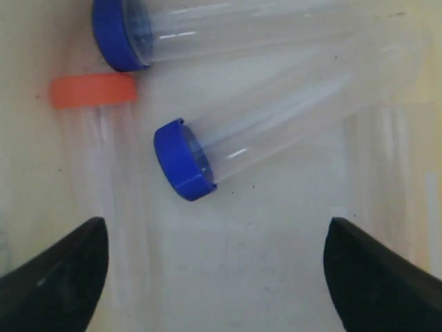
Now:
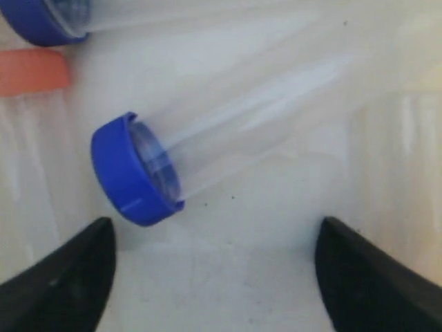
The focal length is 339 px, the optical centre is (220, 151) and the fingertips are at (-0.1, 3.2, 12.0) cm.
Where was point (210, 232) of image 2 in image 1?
[236, 214]
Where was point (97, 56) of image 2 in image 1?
[156, 80]
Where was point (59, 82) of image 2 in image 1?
[129, 97]
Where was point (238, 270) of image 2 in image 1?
[257, 247]
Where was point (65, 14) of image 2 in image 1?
[140, 48]
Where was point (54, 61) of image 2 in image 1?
[126, 82]
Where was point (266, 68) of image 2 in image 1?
[277, 87]
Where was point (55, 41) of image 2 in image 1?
[130, 67]
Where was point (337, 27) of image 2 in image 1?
[330, 59]
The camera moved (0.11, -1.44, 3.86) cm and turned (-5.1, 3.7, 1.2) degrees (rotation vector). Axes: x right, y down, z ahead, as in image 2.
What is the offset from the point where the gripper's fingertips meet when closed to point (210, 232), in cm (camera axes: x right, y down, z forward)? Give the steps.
In image 1: (236, 214)
Lens distortion: small
With the camera's turn undone = (236, 214) rotated by (5.1, -3.7, -1.2) degrees = (215, 183)
Parallax in y = 183 - 232 = -49 px
Pixels from centre = 183 - 151 = 32 px
Depth = (focal length * move down - pixels from centre * move ahead) / parallax = (339 * (-1.44) - 32 * 3.86) / (-49) = (-488.16 - 123.52) / (-49) = -611.68 / (-49) = 12.5 cm
Right of the camera = (x - centre x) * depth / focal length = (210 - 220) * 12.5 / 339 = -0.4 cm
Down from the camera = (y - centre y) * depth / focal length = (232 - 151) * 12.5 / 339 = 3.0 cm
Offset = (right, down, depth) - fingertips = (-0.4, 3.0, 12.5) - (-0.1, 3.2, 12.0) = (-0.3, -0.2, 0.5) cm
Would the fingertips close on that exact spot? maybe
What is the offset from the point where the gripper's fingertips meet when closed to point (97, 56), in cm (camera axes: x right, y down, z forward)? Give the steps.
In image 1: (156, 80)
Lens distortion: small
With the camera's turn undone = (156, 80) rotated by (5.1, -3.7, -1.2) degrees = (129, 48)
Parallax in x = 129 - 97 = 32 px
Pixels from centre = 129 - 220 = -91 px
Depth = (focal length * move right - pixels from centre * move ahead) / parallax = (339 * 0.11 - (-91) * 3.86) / 32 = (37.29 - (-351.26)) / 32 = 388.55 / 32 = 12.1 cm
Right of the camera = (x - centre x) * depth / focal length = (97 - 220) * 12.1 / 339 = -4.4 cm
Down from the camera = (y - centre y) * depth / focal length = (56 - 151) * 12.1 / 339 = -3.4 cm
Offset = (right, down, depth) - fingertips = (-4.4, -3.4, 12.1) - (-0.1, 3.2, 12.0) = (-4.3, -6.6, 0.1) cm
Would the fingertips close on that exact spot? no
